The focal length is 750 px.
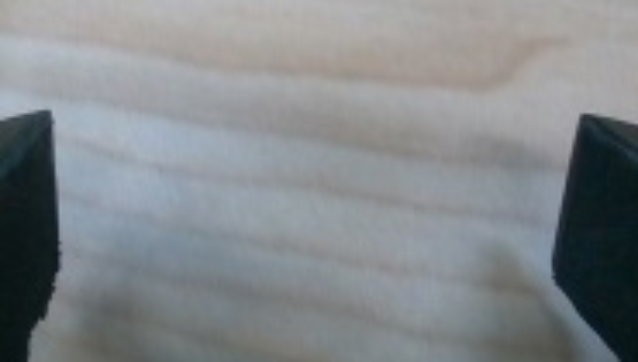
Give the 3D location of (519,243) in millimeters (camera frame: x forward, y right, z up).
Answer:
(117, 30, -9)

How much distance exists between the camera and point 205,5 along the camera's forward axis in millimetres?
135

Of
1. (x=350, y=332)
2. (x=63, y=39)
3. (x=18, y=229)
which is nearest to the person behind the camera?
(x=18, y=229)

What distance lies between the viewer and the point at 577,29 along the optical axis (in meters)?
0.136

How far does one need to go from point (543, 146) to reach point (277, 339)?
53 mm

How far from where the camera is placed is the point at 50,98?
4.91 inches

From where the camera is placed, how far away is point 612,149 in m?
0.087

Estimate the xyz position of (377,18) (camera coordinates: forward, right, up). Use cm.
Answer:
(13.5, 1.0, 2.9)

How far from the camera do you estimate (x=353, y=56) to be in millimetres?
131

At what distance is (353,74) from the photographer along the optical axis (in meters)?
0.129

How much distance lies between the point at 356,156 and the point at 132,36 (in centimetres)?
4.6

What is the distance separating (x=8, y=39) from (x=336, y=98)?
0.198 ft

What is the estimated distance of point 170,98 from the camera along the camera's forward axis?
0.126m

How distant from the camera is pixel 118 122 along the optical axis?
123mm

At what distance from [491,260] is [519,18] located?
1.83 inches

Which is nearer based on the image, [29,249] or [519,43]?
[29,249]

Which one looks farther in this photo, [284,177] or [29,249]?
[284,177]

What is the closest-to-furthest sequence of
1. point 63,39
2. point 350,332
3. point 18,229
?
1. point 18,229
2. point 350,332
3. point 63,39

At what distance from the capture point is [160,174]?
0.391 feet

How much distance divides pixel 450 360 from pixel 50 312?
0.058 m

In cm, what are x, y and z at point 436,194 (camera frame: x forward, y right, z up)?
(12.0, 1.8, -0.2)

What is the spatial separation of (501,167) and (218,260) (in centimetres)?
4.7
